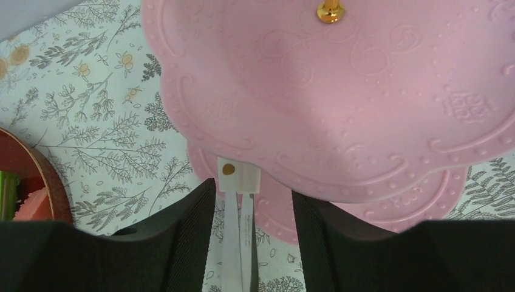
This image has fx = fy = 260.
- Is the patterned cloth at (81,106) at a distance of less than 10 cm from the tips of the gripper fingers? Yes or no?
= no
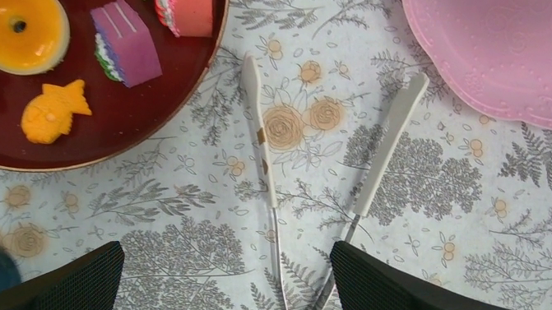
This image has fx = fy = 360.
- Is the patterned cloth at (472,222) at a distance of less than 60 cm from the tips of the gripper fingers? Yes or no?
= yes
